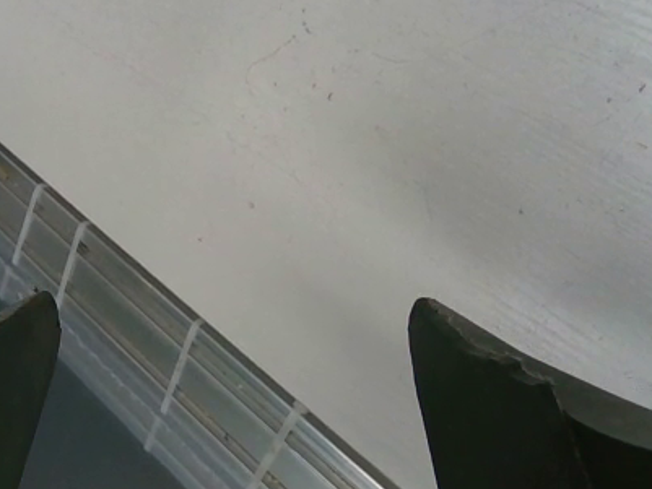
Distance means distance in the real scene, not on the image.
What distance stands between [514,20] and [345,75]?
2.84 inches

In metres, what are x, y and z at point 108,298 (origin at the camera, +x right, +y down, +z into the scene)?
(-0.131, 0.032, 0.371)

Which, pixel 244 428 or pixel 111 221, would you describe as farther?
pixel 111 221

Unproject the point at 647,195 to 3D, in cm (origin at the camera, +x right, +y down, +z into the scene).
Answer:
(11.3, -1.7, 23.5)

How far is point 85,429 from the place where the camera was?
395 mm

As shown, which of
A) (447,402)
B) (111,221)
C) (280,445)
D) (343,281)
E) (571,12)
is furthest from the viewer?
(111,221)

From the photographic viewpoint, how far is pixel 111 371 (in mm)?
377

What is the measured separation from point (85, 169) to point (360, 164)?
0.582ft

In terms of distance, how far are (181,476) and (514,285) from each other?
220 mm

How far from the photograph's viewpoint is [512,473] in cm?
9.3

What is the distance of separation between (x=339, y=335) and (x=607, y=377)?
0.366 ft

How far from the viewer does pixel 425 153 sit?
270mm

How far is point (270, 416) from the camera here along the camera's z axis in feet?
1.065

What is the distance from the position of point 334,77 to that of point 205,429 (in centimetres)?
20.0

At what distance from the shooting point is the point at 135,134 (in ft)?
1.127

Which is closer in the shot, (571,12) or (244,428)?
(571,12)

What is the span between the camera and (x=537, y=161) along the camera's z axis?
25.1cm

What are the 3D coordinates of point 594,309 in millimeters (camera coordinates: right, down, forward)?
(99, 24, 248)

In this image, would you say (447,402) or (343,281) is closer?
(447,402)

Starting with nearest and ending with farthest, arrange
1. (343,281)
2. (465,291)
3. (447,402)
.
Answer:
(447,402) < (465,291) < (343,281)

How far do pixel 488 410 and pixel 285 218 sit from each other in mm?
211

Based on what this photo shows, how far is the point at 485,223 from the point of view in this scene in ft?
0.861

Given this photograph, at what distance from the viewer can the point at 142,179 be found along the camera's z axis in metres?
0.345
